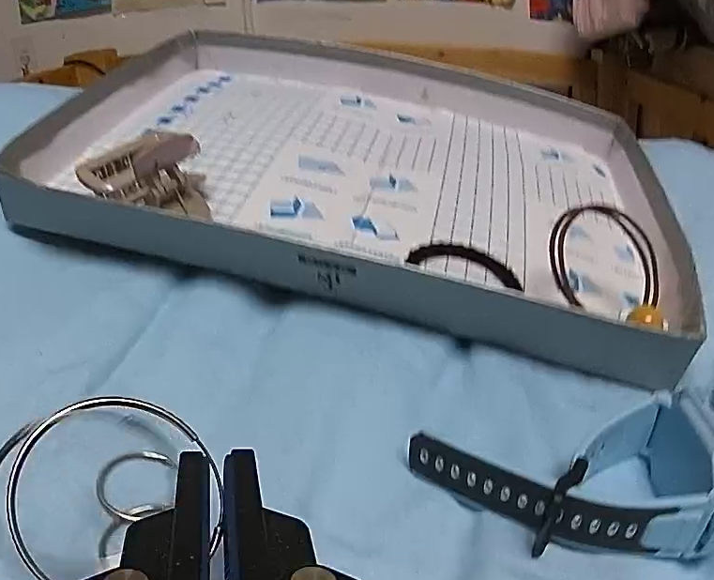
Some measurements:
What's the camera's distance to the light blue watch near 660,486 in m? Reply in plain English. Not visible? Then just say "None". By my estimate, the light blue watch near 660,486 is 0.171 m from the camera.
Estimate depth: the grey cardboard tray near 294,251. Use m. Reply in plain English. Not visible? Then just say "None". In this image, the depth of the grey cardboard tray near 294,251 is roughly 0.229 m.
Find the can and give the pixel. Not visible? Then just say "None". None
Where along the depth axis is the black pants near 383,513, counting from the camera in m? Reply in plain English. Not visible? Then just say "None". None
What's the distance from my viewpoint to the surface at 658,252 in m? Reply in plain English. Relative to the camera, the surface at 658,252 sits at a depth of 0.291 m.
